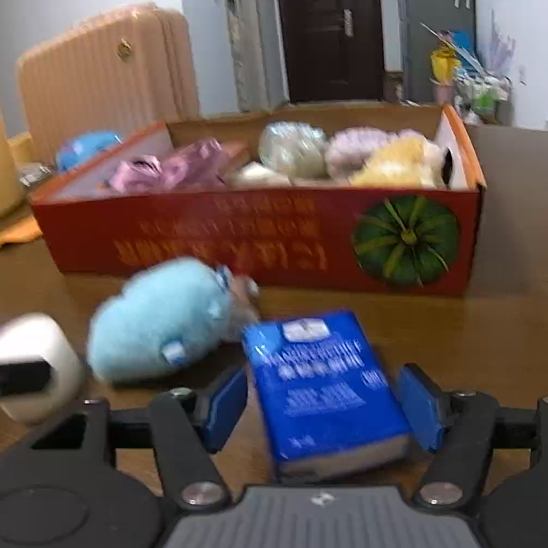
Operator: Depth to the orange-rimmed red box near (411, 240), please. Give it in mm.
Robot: roughly 213 mm
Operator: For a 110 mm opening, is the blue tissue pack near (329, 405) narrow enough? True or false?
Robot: true
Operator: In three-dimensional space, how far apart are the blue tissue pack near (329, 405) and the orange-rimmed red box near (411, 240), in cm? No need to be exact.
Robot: roughly 11 cm
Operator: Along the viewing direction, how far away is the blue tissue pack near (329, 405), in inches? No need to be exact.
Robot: roughly 6 in
